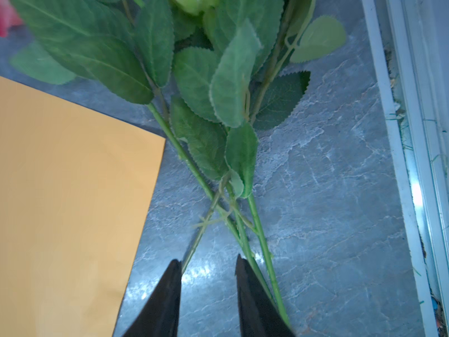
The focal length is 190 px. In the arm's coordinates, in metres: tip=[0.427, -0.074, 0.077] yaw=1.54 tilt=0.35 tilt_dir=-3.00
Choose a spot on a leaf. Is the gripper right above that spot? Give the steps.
Leaf: at (32, 61)
Where the gripper would land: (210, 217)
Offset right in the picture ≈ -0.131 m
Offset up in the picture ≈ 0.114 m
Picture right, in the arm's axes = (cos(yaw), sin(yaw)) = (cos(1.54), sin(1.54)) = (0.031, 1.000)
Picture up, in the arm's axes = (-sin(yaw), cos(yaw)) = (-1.000, 0.031)
Move = offset right * picture right + offset up * picture up = -0.131 * (0.031, 1.000) + 0.114 * (-1.000, 0.031) = (-0.118, -0.127) m
New position = tip + move = (0.427, -0.074) + (-0.118, -0.127) = (0.309, -0.201) m
Distance to move = sqrt((-0.118)^2 + (-0.127)^2) = 0.173 m
Lined up (within 0.02 m)? 0.173 >= 0.02, so no
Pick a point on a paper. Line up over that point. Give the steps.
Paper: at (47, 171)
Where the gripper would land: (210, 217)
Offset right in the picture ≈ -0.137 m
Offset up in the picture ≈ 0.036 m
Picture right, in the arm's axes = (cos(yaw), sin(yaw)) = (cos(1.54), sin(1.54)) = (0.031, 1.000)
Picture up, in the arm's axes = (-sin(yaw), cos(yaw)) = (-1.000, 0.031)
Move = offset right * picture right + offset up * picture up = -0.137 * (0.031, 1.000) + 0.036 * (-1.000, 0.031) = (-0.040, -0.136) m
New position = tip + move = (0.427, -0.074) + (-0.040, -0.136) = (0.387, -0.210) m
Distance to move = sqrt((-0.040)^2 + (-0.136)^2) = 0.142 m
Lined up before the move (within 0.02 m)? 0.142 >= 0.02, so no
